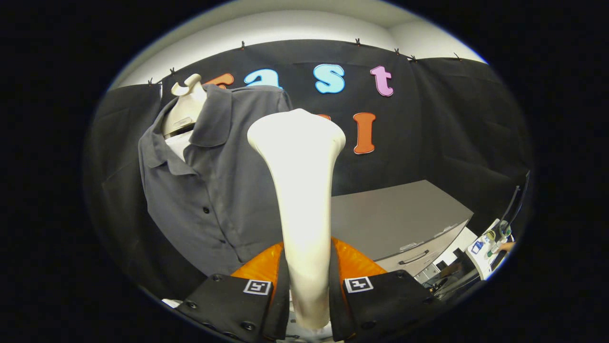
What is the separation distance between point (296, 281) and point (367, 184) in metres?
1.24

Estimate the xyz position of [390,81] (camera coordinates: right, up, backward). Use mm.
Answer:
(637, 856, -847)

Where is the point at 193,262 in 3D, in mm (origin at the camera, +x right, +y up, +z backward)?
(-357, -303, -308)

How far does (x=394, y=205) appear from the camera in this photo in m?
0.48

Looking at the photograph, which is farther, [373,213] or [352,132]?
[352,132]

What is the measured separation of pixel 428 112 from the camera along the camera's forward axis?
2.878 feet

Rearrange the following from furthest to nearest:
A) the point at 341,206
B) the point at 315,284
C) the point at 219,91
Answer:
the point at 341,206 → the point at 219,91 → the point at 315,284

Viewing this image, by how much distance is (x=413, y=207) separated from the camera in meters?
0.44

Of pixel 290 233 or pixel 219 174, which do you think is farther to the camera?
pixel 219 174

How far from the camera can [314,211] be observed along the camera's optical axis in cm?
10.6

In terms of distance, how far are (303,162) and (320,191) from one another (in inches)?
1.03

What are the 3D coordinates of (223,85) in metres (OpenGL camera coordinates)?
(-0.538, 0.668, -0.702)

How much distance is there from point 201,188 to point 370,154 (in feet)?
3.68

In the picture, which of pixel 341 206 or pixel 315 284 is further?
pixel 341 206

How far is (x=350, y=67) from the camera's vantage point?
77.8cm

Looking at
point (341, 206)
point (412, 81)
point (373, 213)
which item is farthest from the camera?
point (412, 81)

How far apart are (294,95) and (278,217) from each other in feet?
2.76

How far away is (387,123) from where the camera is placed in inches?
40.02

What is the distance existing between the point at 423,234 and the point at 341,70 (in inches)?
43.74

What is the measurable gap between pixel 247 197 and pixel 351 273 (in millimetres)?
265

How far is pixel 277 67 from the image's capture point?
715 mm

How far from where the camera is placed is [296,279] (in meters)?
0.09

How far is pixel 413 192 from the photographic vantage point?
521 mm
